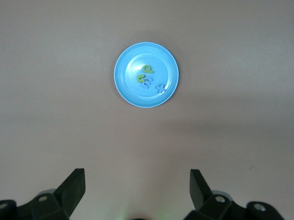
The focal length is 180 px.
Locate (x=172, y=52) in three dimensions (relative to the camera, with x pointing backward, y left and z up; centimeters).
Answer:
(-55.6, -7.4, 18.7)

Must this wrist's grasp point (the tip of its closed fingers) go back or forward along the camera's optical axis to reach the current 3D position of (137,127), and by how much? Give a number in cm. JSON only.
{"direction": "forward", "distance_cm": 44.7}

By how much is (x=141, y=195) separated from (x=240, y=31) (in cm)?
64.9

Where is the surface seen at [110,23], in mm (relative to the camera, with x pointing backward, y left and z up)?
(-544, 115, 274)

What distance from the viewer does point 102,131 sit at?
2.027 ft

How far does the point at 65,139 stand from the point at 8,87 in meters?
0.259

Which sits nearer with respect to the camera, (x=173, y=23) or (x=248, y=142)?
(x=173, y=23)

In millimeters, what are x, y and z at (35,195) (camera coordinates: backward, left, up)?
(-681, 437, -321)

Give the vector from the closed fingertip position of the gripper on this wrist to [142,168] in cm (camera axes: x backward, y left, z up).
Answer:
(-47.7, 1.1, -14.0)

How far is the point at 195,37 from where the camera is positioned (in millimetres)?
545

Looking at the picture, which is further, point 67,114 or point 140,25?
point 67,114

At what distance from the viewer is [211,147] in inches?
24.26

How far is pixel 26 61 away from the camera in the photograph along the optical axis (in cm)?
57.6

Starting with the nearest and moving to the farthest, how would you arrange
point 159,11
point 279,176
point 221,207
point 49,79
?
point 221,207 → point 159,11 → point 49,79 → point 279,176

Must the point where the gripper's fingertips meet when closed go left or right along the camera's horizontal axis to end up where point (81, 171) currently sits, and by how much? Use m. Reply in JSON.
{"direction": "left", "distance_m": 0.045}

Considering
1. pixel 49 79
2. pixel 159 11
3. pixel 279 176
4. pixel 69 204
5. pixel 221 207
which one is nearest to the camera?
pixel 221 207

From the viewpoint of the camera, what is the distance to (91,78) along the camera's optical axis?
58.1 centimetres

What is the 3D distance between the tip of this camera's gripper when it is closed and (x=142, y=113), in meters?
0.439

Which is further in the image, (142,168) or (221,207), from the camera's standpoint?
(142,168)

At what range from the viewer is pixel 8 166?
65.8 cm

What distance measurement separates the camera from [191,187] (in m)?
0.145

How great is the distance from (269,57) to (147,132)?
45.6 centimetres

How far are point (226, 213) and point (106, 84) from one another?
541mm

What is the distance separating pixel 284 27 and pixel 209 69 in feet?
0.807

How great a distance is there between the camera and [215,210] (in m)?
0.094

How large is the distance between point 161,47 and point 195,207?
1.581ft

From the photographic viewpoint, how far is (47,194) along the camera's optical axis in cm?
11.0
